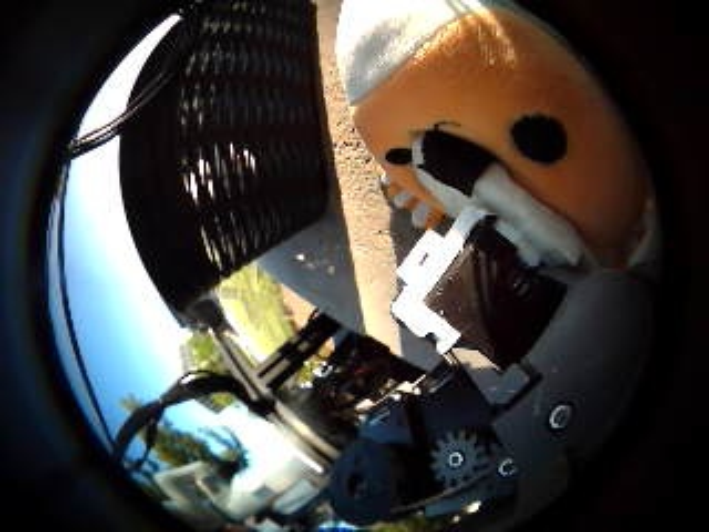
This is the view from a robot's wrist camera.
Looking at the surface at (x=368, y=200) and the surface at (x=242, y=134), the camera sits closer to the surface at (x=242, y=134).
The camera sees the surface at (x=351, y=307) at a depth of 21.8 cm.
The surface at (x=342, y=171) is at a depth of 12.8 cm.
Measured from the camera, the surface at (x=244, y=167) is 7.8 cm away.
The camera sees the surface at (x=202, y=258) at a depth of 7.1 cm.
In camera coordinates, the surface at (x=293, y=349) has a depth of 30.1 cm.
